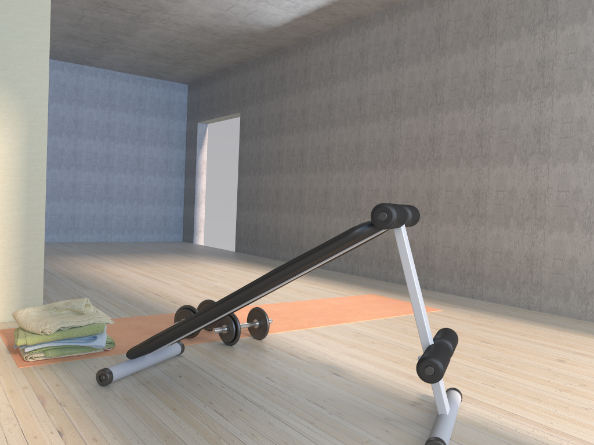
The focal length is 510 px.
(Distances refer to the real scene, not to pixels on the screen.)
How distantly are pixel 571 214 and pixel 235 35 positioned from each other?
4356 mm

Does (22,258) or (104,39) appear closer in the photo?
(22,258)

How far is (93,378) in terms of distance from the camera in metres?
2.06

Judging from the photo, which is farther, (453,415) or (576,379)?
(576,379)

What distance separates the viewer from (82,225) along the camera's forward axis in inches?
320

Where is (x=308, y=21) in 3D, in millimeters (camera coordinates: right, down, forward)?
(125, -2226, 5696)

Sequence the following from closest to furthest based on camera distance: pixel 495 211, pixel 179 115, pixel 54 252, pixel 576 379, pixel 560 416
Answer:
pixel 560 416, pixel 576 379, pixel 495 211, pixel 54 252, pixel 179 115

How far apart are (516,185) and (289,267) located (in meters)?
2.95

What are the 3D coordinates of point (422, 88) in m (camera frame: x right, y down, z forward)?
(1.17, -1.26, 4.83)

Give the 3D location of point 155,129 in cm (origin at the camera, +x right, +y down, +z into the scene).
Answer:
(-240, -158, 876)

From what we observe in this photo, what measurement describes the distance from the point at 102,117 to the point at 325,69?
4103 mm

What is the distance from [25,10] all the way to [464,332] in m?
3.16

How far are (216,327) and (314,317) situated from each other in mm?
755

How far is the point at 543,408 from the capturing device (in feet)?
6.40

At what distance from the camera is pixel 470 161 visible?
440cm

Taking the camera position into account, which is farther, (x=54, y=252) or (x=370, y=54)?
(x=54, y=252)

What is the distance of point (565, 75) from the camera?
3.76 m

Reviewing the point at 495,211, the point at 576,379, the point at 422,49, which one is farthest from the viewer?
the point at 422,49

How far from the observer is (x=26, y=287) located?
117 inches

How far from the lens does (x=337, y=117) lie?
19.0 ft

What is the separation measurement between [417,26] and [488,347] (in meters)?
3.30

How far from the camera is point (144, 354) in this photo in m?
2.12

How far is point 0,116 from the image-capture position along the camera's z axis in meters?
2.84
